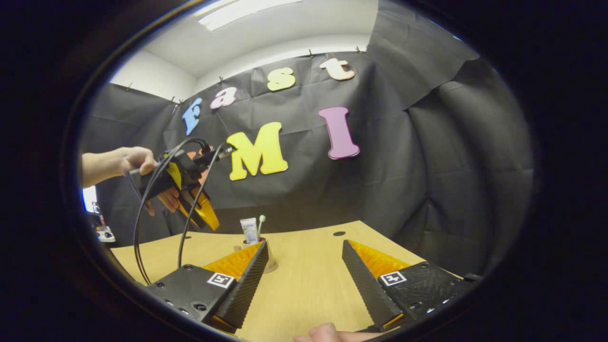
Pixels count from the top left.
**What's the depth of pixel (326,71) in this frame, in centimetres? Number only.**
83.2

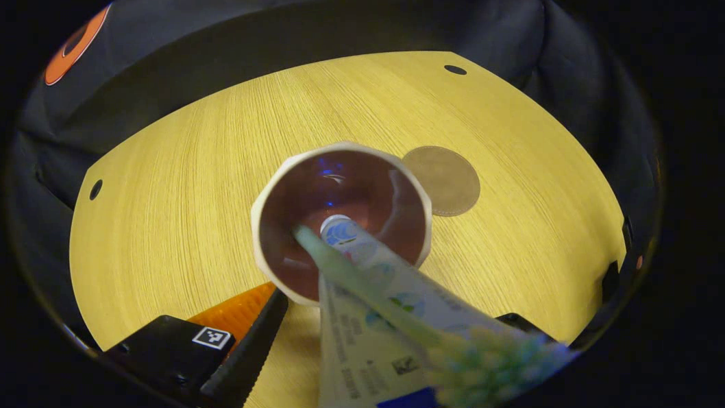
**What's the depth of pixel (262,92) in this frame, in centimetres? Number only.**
31.0

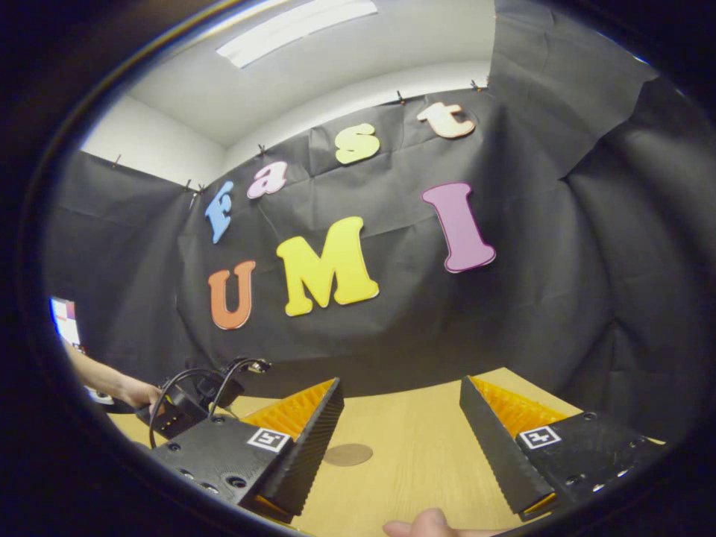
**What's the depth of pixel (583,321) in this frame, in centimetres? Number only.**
44.9

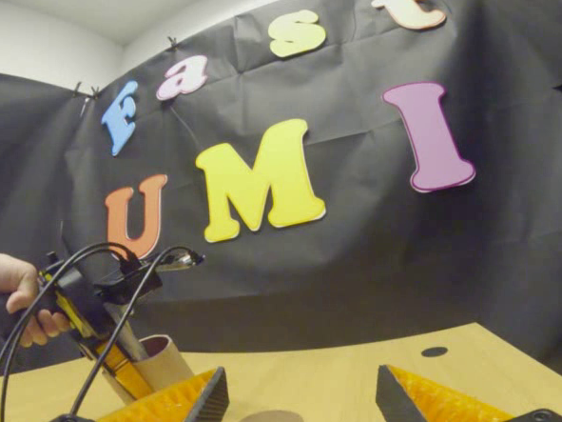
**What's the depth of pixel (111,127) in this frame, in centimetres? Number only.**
121.0

